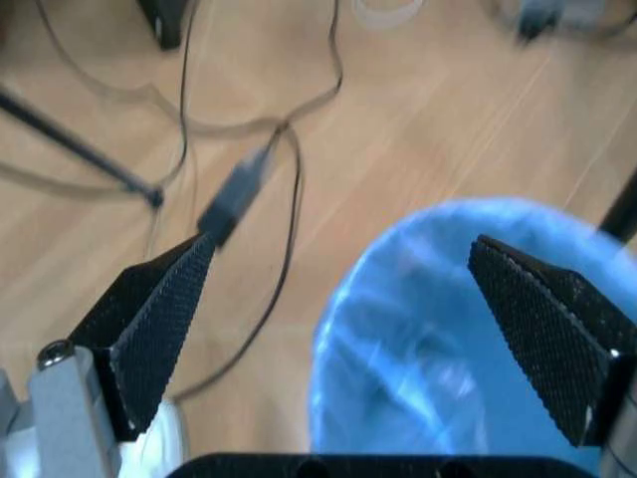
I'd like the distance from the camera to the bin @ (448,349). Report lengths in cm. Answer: 36.8 cm
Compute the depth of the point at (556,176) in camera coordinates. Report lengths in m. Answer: 0.524 m
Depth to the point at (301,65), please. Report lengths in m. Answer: 0.760 m
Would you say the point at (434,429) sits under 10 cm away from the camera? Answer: No
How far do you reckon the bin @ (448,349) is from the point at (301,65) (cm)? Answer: 59.2 cm
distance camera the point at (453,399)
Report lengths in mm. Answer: 354 mm
